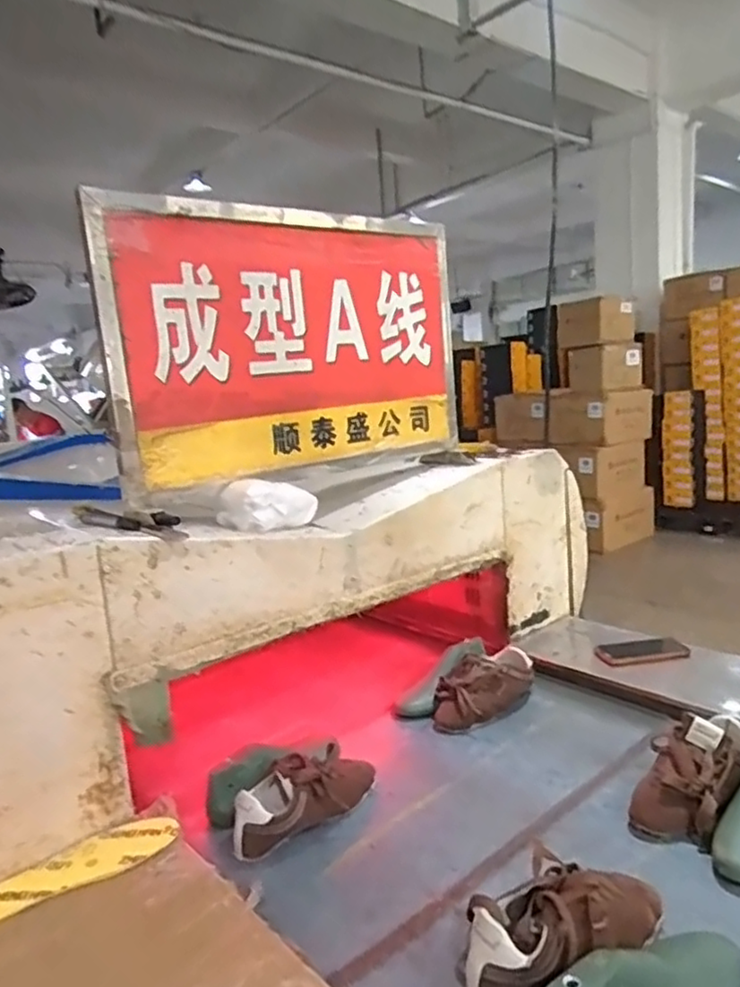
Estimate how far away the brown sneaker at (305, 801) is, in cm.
94.5
